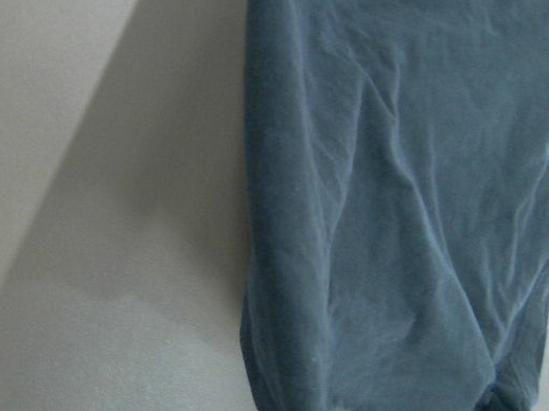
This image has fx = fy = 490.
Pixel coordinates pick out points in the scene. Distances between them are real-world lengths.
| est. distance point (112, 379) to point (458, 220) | 225 millimetres. |
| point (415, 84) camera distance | 277 millimetres. |
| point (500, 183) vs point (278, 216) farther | Point (500, 183). |
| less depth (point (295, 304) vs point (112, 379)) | Point (295, 304). |
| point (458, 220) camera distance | 318 millimetres. |
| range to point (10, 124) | 171 millimetres. |
